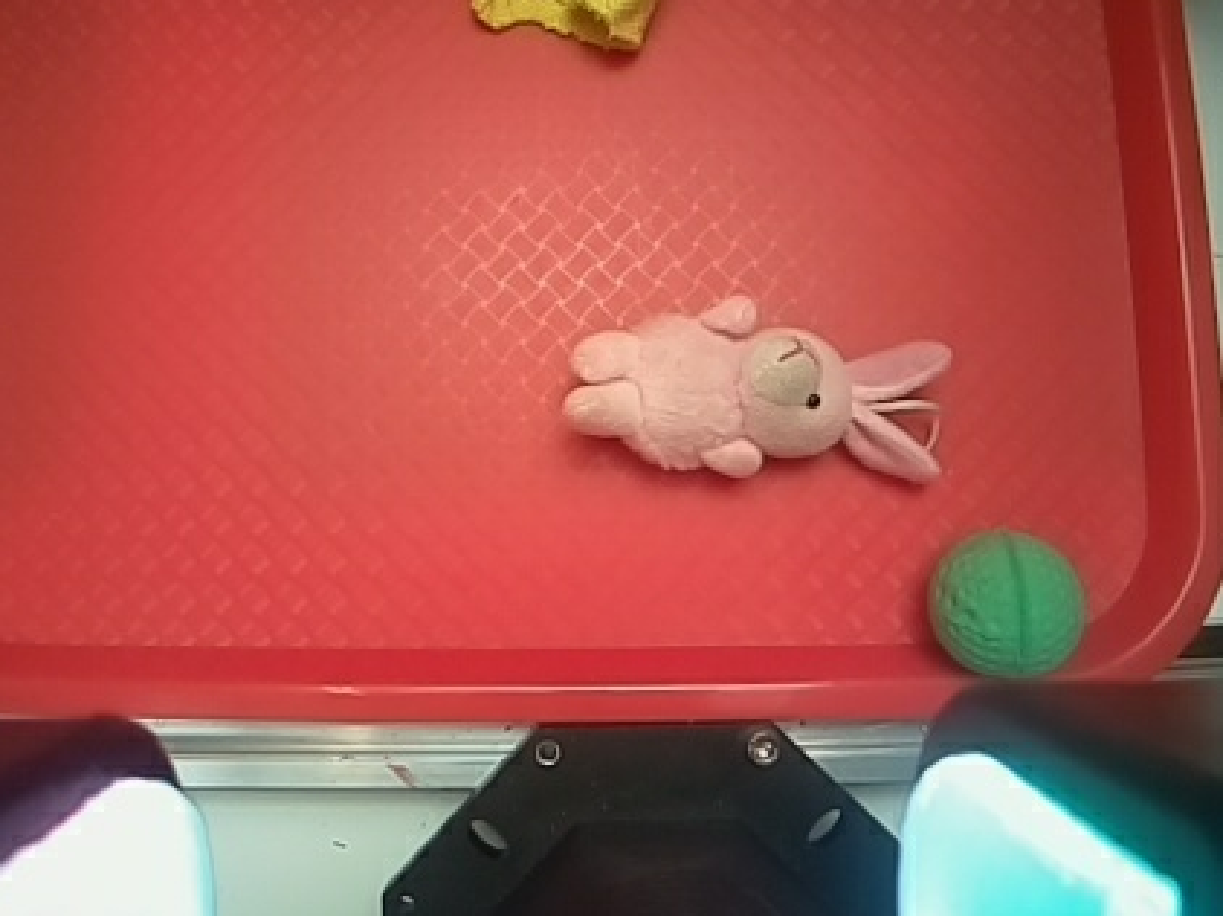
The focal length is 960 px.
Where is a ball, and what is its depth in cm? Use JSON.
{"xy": [1004, 598], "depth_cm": 25.7}
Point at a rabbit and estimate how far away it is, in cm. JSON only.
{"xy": [740, 395], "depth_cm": 26.0}
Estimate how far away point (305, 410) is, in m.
0.290
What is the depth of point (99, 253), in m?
0.298
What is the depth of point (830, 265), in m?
0.289
